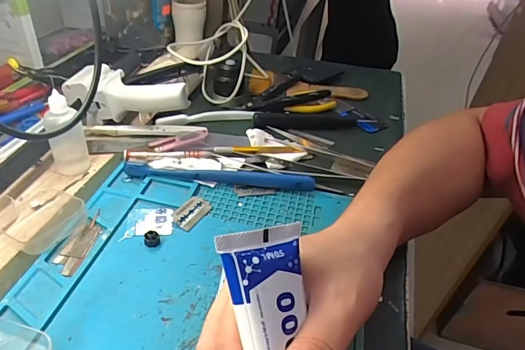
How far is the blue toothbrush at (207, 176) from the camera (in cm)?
38.4
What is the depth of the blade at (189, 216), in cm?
35.5
